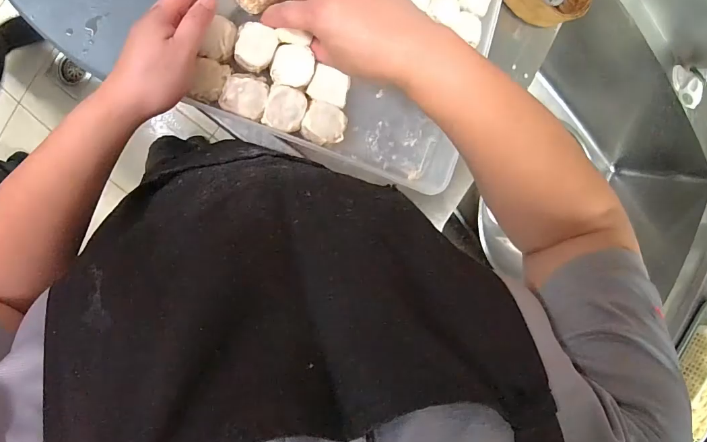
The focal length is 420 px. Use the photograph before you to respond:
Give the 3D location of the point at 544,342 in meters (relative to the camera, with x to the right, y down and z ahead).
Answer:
(0.105, 0.068, 0.203)

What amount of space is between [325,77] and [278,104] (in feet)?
0.173

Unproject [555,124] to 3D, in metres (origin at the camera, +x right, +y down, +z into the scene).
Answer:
(0.156, -0.068, 0.283)

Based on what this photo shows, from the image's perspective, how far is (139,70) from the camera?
26.4cm

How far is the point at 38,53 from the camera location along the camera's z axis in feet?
2.893

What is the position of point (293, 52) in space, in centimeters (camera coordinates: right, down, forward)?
(-5.3, -15.3, 35.3)

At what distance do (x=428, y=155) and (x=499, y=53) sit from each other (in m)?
0.169

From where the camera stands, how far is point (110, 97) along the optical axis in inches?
10.26

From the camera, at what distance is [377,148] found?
432 millimetres

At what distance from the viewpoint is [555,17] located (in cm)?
41.2

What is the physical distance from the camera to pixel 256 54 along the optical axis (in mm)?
337

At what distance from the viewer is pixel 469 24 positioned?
0.414 metres

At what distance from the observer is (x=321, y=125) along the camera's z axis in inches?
14.82

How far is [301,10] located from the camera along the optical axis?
0.984 feet
